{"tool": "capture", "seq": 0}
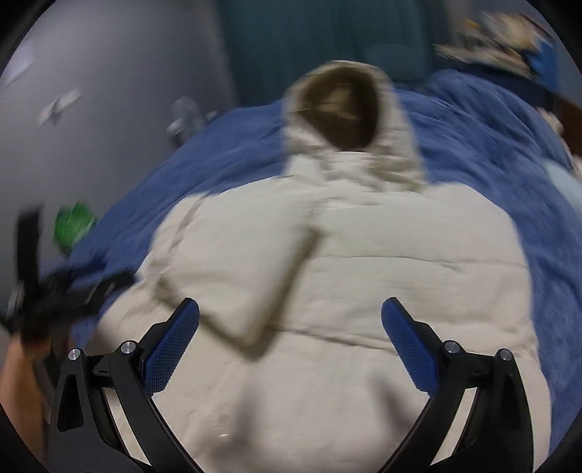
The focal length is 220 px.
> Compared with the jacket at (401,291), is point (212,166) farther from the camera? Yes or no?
yes
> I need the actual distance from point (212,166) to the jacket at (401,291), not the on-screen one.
519 mm
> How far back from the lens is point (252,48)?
1628 mm
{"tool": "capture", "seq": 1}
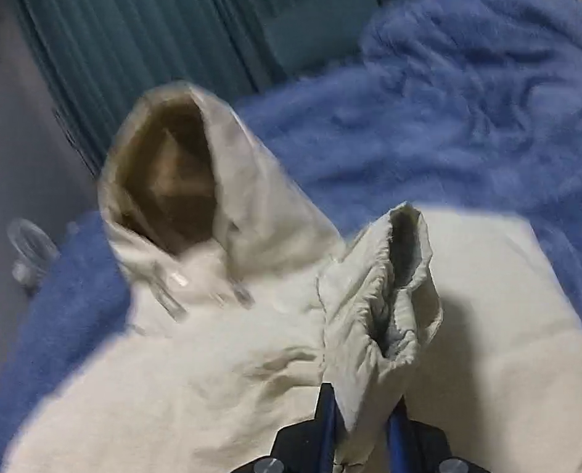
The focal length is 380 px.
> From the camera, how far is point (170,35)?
1949 mm
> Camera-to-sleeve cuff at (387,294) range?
123 mm
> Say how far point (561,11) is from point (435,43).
255 mm
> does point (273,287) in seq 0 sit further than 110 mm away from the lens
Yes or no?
yes
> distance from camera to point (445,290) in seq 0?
195 mm
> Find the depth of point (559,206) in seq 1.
280 mm
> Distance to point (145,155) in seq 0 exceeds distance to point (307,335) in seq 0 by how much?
1236 mm
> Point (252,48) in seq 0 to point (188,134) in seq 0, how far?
1140 mm
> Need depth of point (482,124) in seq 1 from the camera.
512 mm
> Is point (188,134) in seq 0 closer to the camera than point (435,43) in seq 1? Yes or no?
no
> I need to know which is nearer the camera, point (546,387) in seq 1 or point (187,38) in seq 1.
point (546,387) in seq 1
